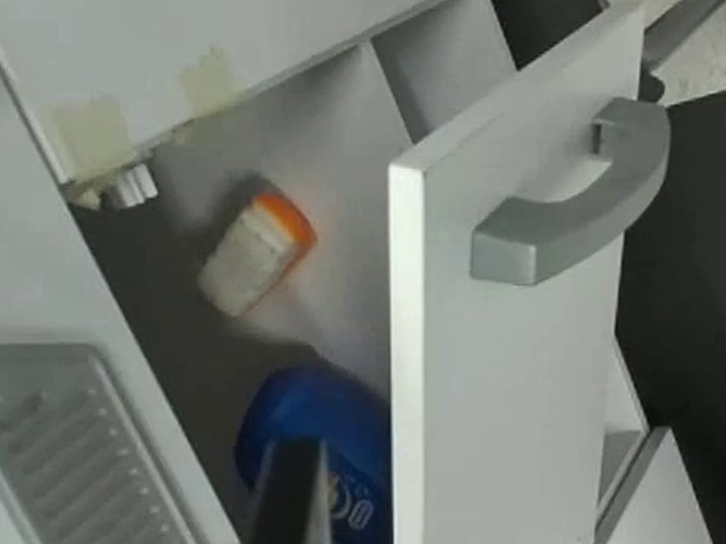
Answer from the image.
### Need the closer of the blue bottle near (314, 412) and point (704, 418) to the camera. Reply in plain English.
Of the two, the blue bottle near (314, 412) and point (704, 418), the one nearest the camera is the blue bottle near (314, 412).

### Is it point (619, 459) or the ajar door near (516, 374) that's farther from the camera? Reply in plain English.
In terms of distance to the camera, between point (619, 459) and the ajar door near (516, 374) the larger belongs to point (619, 459).

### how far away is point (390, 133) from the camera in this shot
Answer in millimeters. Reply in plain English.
From where the picture was taken, point (390, 133) is about 458 millimeters away.

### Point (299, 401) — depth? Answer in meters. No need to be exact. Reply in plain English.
Measured from the camera, point (299, 401) is 0.50 meters away.

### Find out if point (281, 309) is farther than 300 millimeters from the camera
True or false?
true

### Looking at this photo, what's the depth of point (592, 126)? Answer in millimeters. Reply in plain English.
Relative to the camera, point (592, 126) sits at a depth of 373 millimeters.

